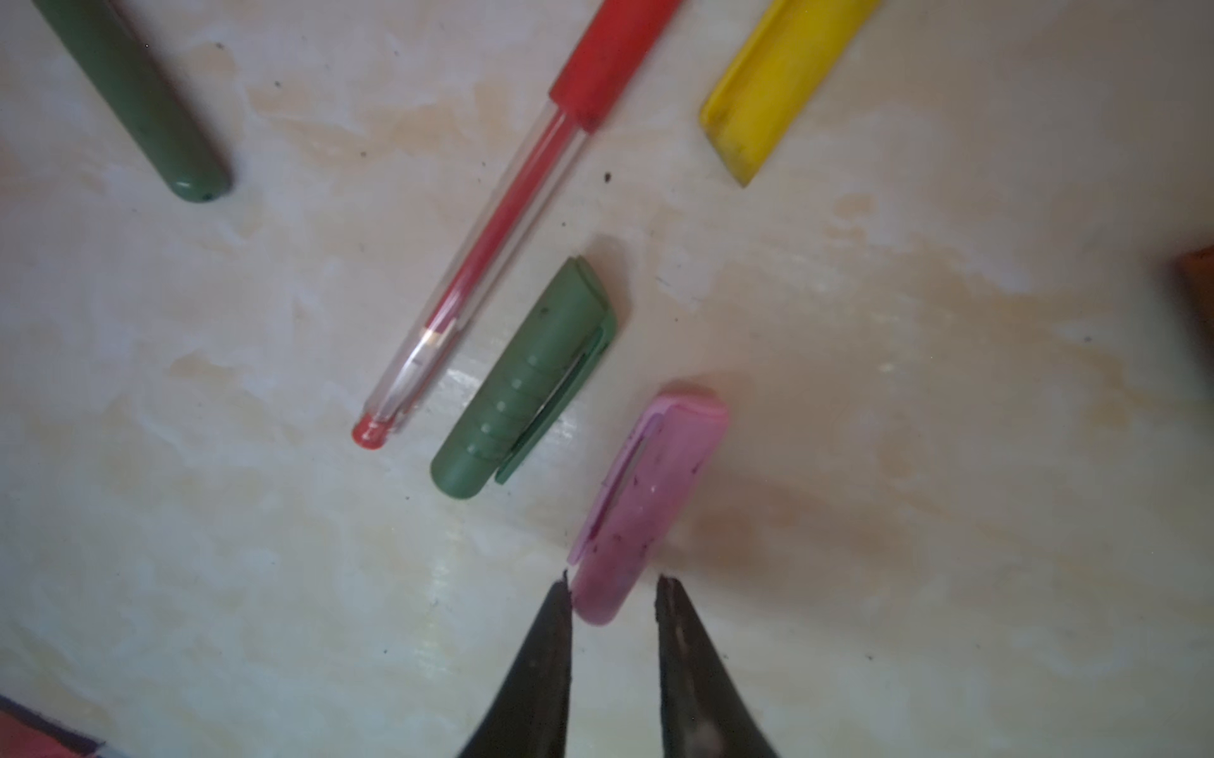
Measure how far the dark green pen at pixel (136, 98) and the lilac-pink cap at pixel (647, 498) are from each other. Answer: 13.2 centimeters
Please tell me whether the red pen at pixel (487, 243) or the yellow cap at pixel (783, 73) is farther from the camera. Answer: The red pen
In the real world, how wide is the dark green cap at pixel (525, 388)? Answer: 1.8 centimeters
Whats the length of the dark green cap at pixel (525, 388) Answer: 5.7 centimeters
